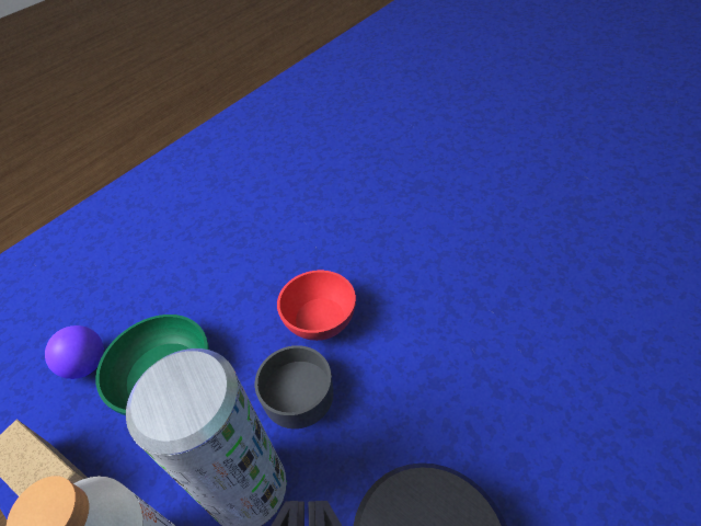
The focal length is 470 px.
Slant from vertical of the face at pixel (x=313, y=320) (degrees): 90
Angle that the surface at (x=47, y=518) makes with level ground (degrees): 0
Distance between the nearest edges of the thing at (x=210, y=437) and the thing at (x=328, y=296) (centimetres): 8.4
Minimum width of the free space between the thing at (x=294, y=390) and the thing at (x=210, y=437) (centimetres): 1.9
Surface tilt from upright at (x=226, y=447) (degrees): 0
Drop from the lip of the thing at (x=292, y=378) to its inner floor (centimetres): 1.9
